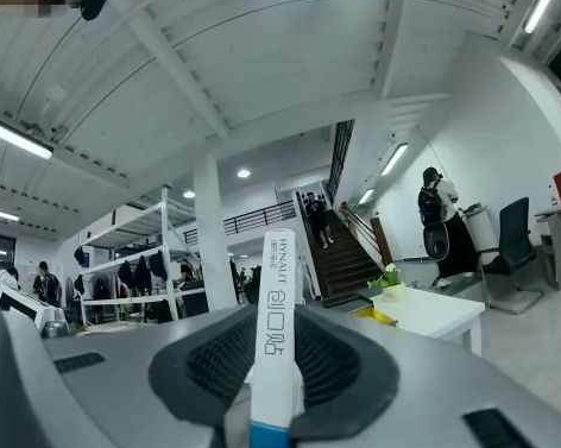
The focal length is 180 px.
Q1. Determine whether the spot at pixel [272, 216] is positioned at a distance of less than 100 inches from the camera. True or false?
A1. false

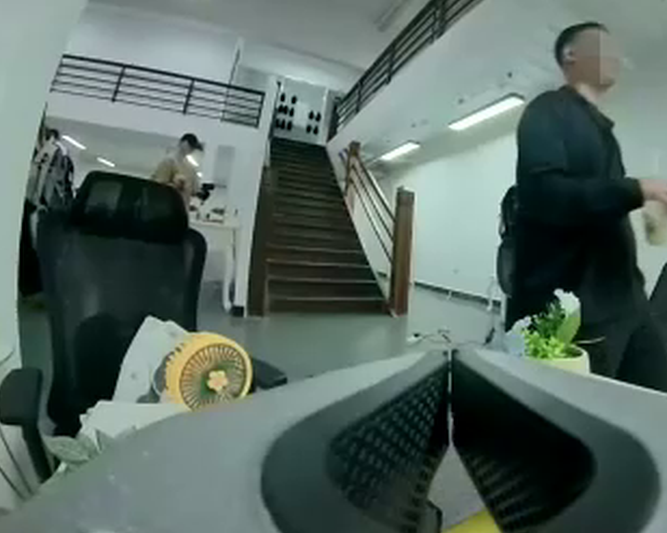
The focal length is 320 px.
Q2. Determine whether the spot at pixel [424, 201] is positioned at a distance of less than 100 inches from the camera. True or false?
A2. false

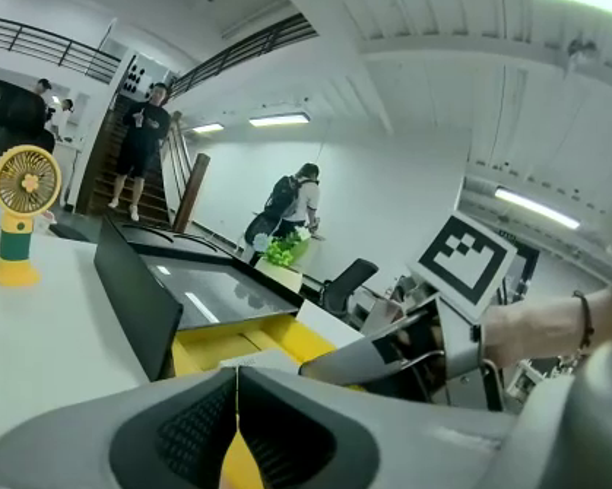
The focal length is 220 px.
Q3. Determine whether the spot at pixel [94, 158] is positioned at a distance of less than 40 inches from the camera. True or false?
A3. false

